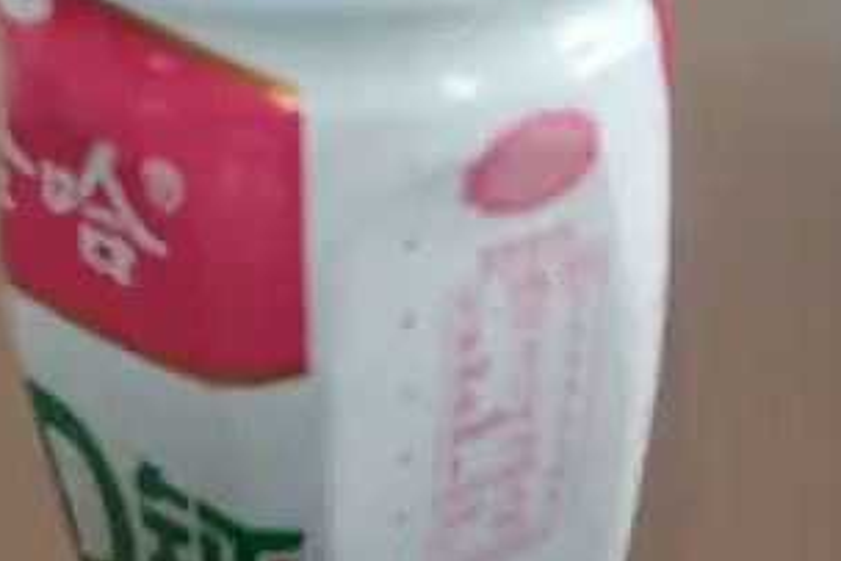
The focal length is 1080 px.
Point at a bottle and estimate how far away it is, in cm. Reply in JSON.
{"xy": [330, 64], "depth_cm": 6.3}
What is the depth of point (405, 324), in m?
0.07
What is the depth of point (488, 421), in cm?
7.9
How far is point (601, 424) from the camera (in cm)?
8.6
